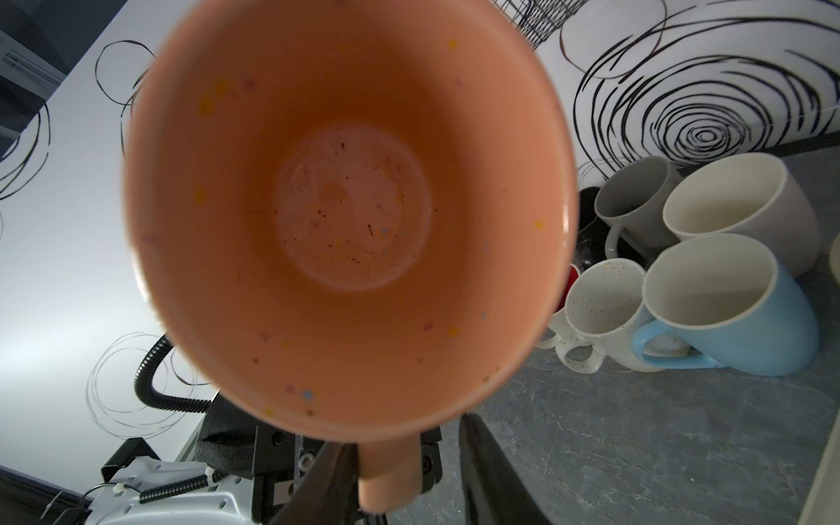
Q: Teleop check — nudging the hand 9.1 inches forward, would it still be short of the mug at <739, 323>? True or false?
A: False.
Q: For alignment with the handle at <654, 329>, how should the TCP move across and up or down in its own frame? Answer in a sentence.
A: Move the gripper 8.4 inches right and 3.0 inches down.
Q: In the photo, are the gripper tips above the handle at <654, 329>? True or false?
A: False.
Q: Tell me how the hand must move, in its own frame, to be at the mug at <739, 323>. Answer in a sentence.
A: Measured from the fingertips in gripper coordinates, the mug at <739, 323> lies 9.0 inches right, 1.5 inches down and 3.9 inches forward.
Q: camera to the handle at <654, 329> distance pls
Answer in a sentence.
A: I'd estimate 9.9 inches.
